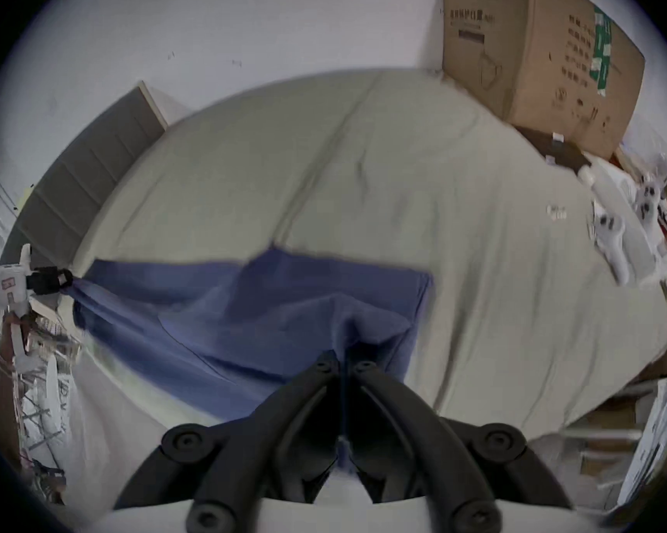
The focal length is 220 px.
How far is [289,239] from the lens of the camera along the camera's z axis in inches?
10.44

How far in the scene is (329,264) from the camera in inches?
9.10

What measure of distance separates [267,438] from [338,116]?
53.6cm

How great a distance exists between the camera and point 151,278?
27.3 cm

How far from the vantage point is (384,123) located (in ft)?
1.242

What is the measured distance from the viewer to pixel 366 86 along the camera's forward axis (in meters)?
0.526

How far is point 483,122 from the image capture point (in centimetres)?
35.7

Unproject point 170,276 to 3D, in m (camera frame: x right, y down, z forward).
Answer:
(-0.240, 0.016, 0.266)

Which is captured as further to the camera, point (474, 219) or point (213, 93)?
point (213, 93)

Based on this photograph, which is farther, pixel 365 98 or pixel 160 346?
pixel 365 98

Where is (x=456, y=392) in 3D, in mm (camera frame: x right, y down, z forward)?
(107, 112, 153)

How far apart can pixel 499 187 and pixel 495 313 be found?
205mm

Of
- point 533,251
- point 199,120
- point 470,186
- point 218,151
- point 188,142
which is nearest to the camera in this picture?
point 533,251

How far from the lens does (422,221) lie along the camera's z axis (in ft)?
0.809

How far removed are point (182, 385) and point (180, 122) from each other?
127.0 cm

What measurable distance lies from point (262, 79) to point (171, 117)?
25.15 inches

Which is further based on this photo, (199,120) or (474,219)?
(199,120)

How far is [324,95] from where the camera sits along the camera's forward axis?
1.698 ft

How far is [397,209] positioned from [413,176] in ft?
0.243

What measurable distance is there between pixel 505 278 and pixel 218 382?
0.319 metres

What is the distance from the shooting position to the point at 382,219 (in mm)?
257

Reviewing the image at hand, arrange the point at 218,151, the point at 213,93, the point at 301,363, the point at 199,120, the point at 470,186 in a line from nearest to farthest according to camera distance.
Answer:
the point at 301,363 < the point at 470,186 < the point at 218,151 < the point at 199,120 < the point at 213,93

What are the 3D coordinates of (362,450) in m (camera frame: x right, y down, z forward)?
(0.012, 0.080, 0.073)
